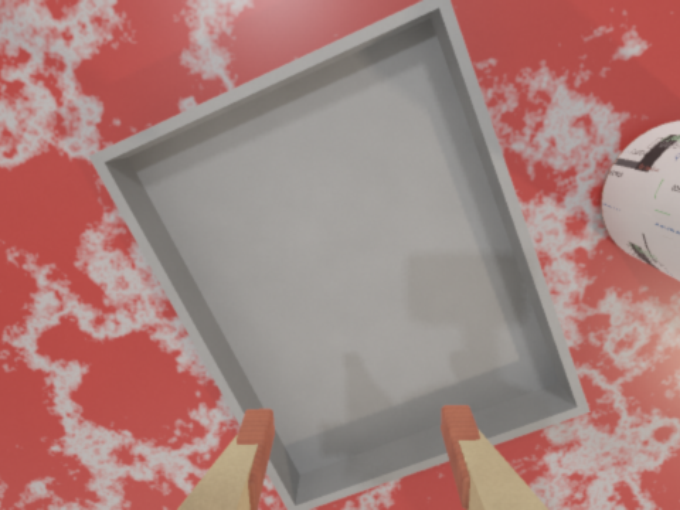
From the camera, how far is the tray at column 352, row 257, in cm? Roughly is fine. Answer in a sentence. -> The tray at column 352, row 257 is at a depth of 24 cm.
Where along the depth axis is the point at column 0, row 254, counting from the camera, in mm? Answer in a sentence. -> The depth of the point at column 0, row 254 is 252 mm.
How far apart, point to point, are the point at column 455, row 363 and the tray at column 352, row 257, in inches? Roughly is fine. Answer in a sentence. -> Taking depth into account, the point at column 455, row 363 and the tray at column 352, row 257 are 3 in apart.
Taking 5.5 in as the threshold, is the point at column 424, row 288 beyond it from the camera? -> yes
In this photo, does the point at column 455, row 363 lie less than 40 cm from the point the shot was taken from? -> yes
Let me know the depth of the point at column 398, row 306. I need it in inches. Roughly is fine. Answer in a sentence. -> From where the picture was taken, the point at column 398, row 306 is about 10 in away.
